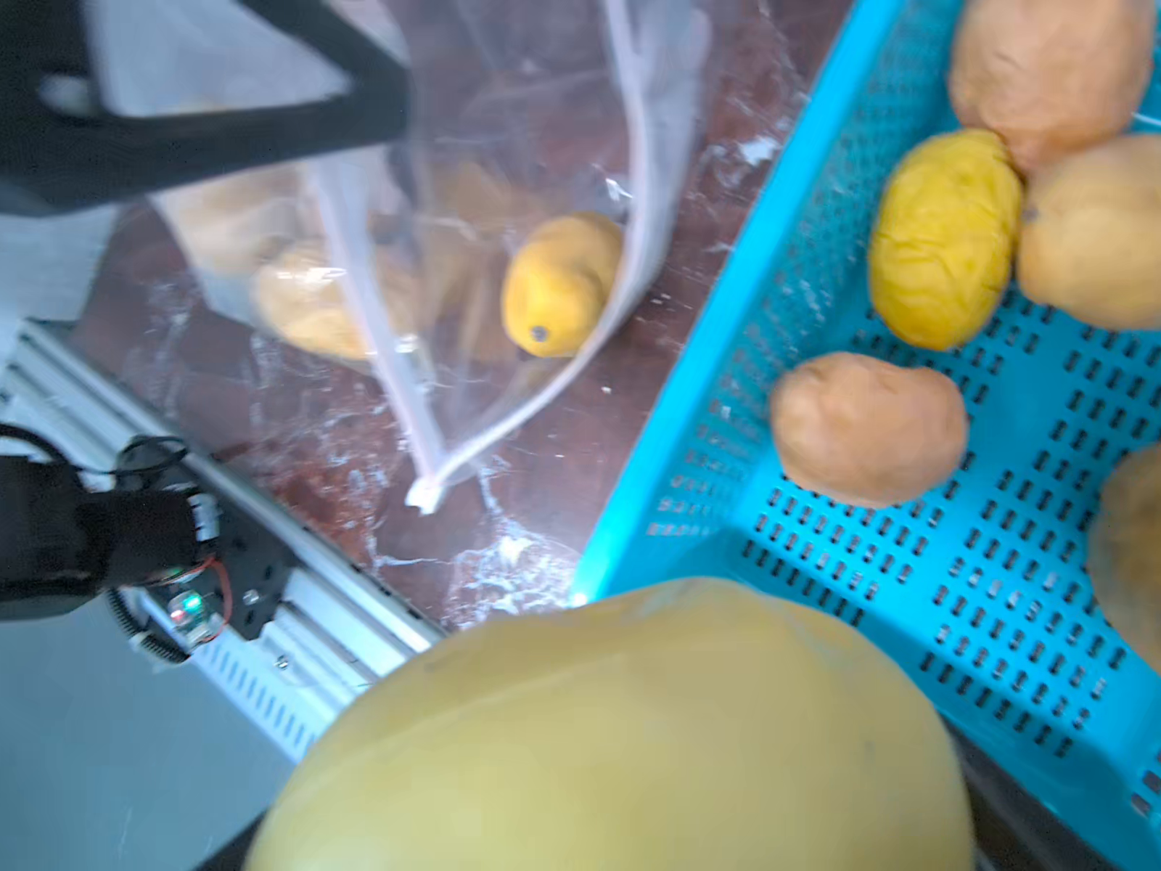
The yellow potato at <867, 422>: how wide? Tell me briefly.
The real width of the yellow potato at <867, 422> is roughly 0.081 metres.
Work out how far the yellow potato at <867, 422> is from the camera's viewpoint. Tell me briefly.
The estimated depth of the yellow potato at <867, 422> from the camera is 0.203 metres.
